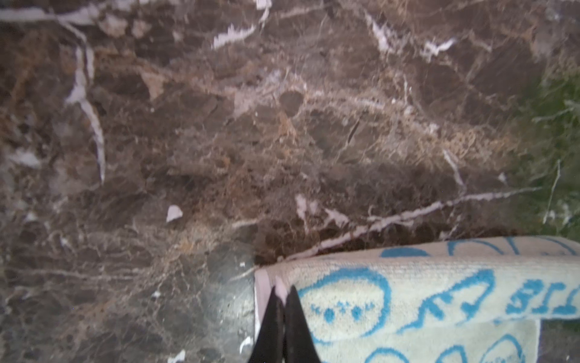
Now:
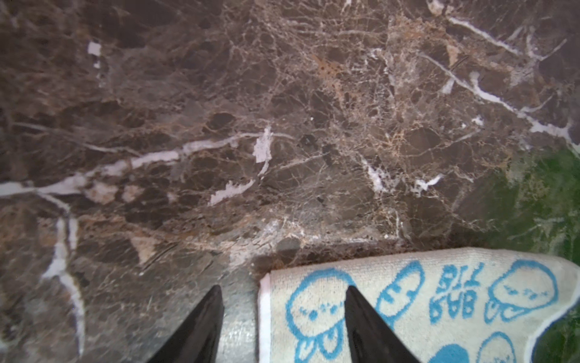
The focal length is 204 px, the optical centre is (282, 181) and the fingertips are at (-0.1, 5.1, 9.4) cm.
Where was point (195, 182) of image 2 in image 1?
[198, 23]
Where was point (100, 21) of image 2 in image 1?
out of view
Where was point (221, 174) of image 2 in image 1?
[223, 18]
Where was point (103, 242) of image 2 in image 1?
[116, 75]
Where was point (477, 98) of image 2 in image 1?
out of view
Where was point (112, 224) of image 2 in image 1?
[124, 58]
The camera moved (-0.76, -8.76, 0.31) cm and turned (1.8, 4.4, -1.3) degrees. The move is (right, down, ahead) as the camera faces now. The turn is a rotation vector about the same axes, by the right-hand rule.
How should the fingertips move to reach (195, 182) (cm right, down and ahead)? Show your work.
In image 1: (198, 23)
Lens distortion: small
With the camera's turn undone = (198, 23) rotated by (-1.8, -4.4, 1.3) degrees = (185, 26)
Disparity in y = 26 - 182 = -156 px
Pixels from centre = 26 - 181 = -155 px
Depth = (focal length · move down - pixels from centre · move ahead) / disparity = (204 · (-8.76) - (-155) · 0.31) / (-156) = (-1787.04 - (-48.05)) / (-156) = -1738.99 / (-156) = 11.1 cm
Right of the camera = (x - centre x) · depth / focal length = (195 - 282) · 11.1 / 204 = -4.7 cm
Down from the camera = (y - centre y) · depth / focal length = (182 - 181) · 11.1 / 204 = 0.1 cm
From the fingertips = (right, down, depth) - fingertips = (-4.7, 0.1, 11.1) - (-0.1, 5.1, 9.4) = (-4.6, -5.0, 1.7) cm
Between the fingers? no
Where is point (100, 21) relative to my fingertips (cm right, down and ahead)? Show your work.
In image 1: out of view, so can't triangulate
Depth by eye ≈ 10.3 cm
Right of the camera ≈ -9.2 cm
Down from the camera ≈ -7.6 cm
From the fingertips = (right, down, depth) - fingertips = (-9.2, -7.6, 10.3) - (-0.1, 5.1, 9.4) = (-9.1, -12.7, 0.9) cm
Between the fingers? no
